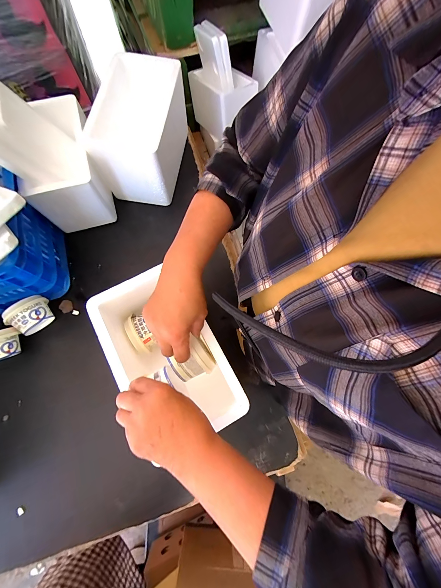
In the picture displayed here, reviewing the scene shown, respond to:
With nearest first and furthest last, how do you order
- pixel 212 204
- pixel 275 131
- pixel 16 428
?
pixel 275 131, pixel 212 204, pixel 16 428

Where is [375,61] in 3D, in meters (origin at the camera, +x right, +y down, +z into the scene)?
(0.116, -0.174, 0.178)

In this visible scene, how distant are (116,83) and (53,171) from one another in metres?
0.234

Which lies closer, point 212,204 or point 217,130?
point 212,204

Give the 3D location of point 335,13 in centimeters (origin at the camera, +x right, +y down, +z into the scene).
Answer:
(9.4, -23.1, 19.6)

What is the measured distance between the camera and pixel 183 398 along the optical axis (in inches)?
11.46

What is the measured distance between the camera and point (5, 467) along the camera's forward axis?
19.45 inches

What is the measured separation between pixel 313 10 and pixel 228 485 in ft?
2.626

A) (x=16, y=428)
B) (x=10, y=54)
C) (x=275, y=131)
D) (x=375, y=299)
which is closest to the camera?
(x=375, y=299)

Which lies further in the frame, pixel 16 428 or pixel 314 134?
pixel 16 428

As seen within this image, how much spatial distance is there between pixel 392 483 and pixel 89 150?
28.10 inches

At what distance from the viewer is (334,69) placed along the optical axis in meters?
0.196

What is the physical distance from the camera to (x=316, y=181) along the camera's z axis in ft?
0.677

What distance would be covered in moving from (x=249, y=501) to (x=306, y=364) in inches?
5.60

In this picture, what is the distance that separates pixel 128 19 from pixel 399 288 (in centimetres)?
132.2

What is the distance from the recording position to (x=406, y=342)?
0.534 ft

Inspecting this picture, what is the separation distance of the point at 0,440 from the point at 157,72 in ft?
2.909

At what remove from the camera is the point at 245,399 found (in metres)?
0.369

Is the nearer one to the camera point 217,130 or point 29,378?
point 29,378

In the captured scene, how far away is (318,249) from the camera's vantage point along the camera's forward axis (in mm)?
227

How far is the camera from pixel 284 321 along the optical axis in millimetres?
260

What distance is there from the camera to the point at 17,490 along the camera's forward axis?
1.583 ft

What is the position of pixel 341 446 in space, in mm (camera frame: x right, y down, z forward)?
(120, 152, 237)
